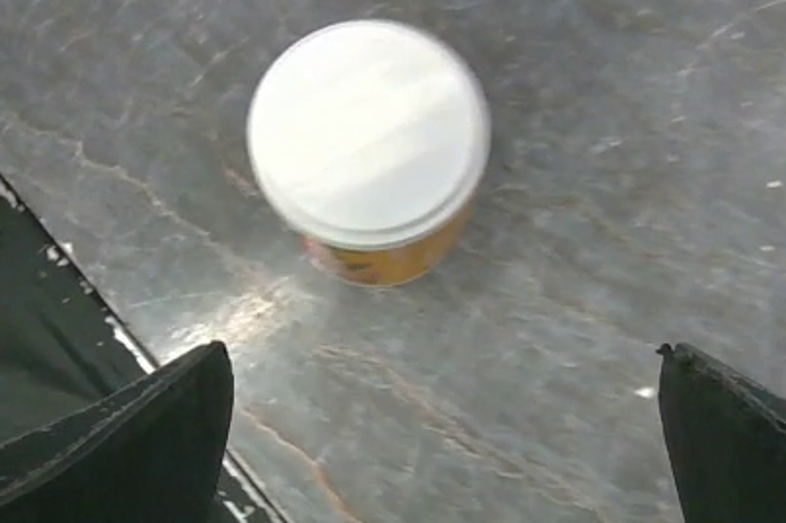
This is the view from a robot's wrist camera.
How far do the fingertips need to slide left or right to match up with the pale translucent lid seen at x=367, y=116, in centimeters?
Something like 2.1 cm to the left.
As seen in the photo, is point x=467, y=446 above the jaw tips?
No.
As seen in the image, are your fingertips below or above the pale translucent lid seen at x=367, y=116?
The fingertips appear below the pale translucent lid seen at x=367, y=116 in the image.
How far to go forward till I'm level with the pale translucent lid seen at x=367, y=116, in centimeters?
Roughly 8.7 cm ahead of the tips.
